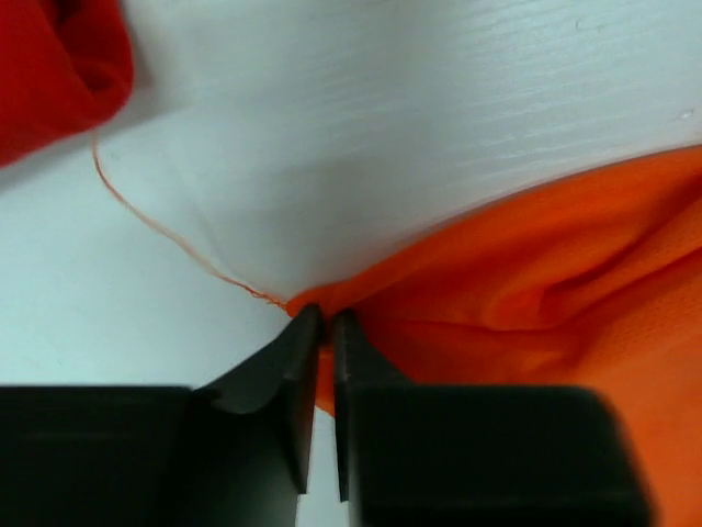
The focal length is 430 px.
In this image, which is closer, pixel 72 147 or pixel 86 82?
pixel 86 82

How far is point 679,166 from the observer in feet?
0.346

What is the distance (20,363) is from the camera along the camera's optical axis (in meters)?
0.204

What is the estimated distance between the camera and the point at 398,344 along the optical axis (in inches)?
4.17

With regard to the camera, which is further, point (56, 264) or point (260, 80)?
point (56, 264)

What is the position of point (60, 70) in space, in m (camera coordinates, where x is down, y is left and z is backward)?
(-0.038, 0.054, -0.082)

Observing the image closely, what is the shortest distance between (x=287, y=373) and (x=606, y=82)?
0.101 m

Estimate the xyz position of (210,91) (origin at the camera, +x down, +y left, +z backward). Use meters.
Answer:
(-0.048, 0.036, -0.116)

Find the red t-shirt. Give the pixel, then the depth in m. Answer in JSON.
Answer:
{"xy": [55, 66], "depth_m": 0.081}

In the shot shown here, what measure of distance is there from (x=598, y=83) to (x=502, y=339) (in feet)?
0.244

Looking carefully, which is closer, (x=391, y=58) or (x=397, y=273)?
(x=391, y=58)

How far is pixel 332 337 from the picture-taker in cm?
13.8

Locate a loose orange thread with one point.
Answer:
[255,292]

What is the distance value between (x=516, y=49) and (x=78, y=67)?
0.327ft

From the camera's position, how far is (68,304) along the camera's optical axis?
0.570 feet

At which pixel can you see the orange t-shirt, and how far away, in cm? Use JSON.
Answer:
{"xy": [527, 296], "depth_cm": 12.6}

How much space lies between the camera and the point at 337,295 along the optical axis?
143 millimetres

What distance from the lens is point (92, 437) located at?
43mm

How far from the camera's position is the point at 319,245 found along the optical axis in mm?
139

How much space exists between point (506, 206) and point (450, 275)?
0.026m
